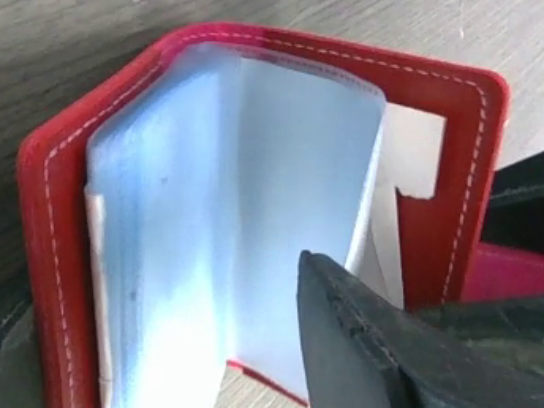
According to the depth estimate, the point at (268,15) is 190 millimetres from the camera.
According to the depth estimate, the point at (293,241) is 153 millimetres from the camera.
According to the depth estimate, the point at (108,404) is 123 millimetres from the camera.
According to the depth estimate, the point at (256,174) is 150 millimetres from the camera.
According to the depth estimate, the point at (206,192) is 141 millimetres from the camera.
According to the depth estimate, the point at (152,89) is 125 millimetres from the camera.
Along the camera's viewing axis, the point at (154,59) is 132 millimetres out.
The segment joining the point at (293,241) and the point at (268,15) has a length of 72 millimetres.
